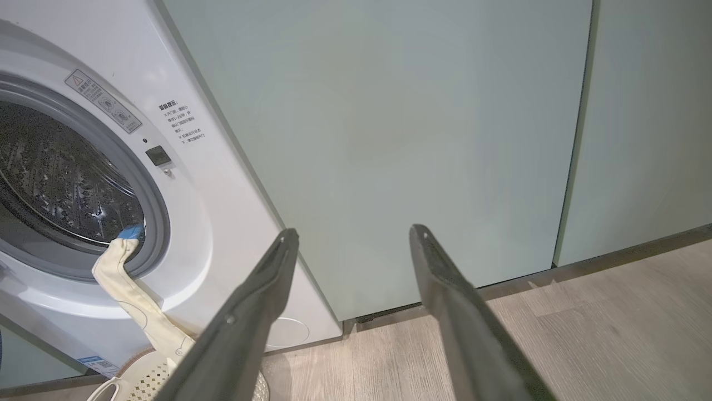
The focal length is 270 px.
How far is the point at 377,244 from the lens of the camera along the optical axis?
0.424 meters

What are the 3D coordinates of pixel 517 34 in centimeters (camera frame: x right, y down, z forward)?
(17.4, -17.6, 28.0)

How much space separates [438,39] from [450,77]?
0.137 feet

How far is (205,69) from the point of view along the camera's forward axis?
275 millimetres

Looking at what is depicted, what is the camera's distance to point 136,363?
0.519 m

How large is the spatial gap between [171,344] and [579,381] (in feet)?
2.248

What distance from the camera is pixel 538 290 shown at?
0.555 metres

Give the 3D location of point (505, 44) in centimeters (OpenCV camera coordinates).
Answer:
(16.3, -16.7, 28.4)

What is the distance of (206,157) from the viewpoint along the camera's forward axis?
0.326 meters

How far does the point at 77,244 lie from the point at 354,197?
1.726ft

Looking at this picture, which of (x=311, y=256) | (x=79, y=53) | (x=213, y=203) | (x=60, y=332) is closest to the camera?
(x=79, y=53)

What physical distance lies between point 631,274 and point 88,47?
0.917 m

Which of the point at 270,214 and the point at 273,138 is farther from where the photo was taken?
the point at 270,214

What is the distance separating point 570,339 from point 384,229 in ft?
1.318

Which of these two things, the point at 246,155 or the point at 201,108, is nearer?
the point at 201,108

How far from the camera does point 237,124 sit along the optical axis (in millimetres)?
307

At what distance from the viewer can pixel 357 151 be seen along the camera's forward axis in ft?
1.103

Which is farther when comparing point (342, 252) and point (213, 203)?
point (342, 252)

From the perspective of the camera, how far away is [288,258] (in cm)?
9.1

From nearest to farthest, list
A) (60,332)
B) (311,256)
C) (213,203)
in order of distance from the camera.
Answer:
1. (213,203)
2. (311,256)
3. (60,332)

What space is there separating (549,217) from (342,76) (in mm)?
387

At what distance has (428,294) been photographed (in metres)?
0.087

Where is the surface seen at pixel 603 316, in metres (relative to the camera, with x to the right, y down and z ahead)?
(0.461, 0.213, 0.477)
